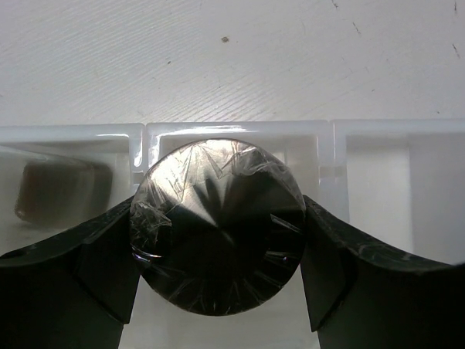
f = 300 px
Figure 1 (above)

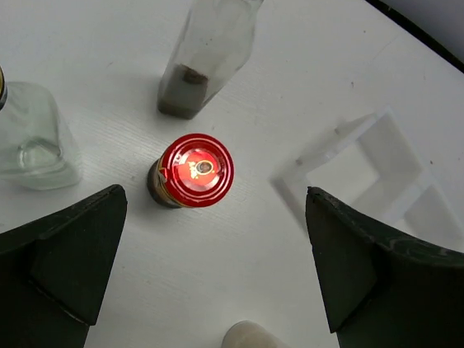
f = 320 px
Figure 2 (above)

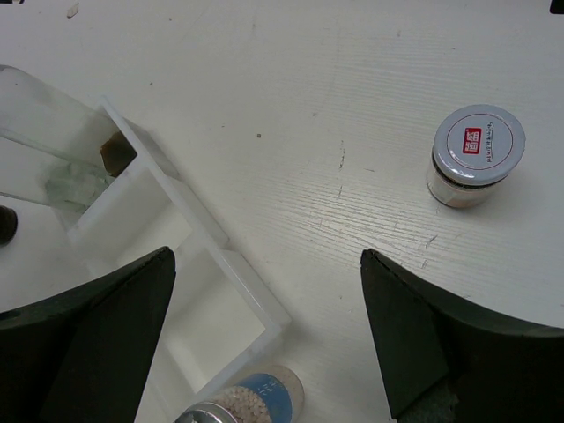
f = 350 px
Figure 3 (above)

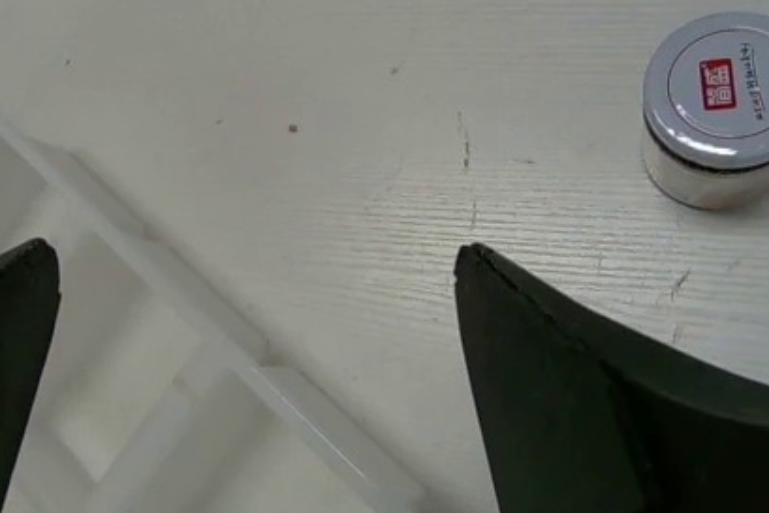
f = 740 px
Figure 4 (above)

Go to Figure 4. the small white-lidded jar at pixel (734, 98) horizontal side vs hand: right
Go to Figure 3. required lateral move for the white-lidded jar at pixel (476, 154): right
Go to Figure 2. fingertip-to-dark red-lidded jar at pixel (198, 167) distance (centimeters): 13.3
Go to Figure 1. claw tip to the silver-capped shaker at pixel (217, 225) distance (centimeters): 4.9
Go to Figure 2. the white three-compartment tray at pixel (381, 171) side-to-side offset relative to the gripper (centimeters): 25.3 right
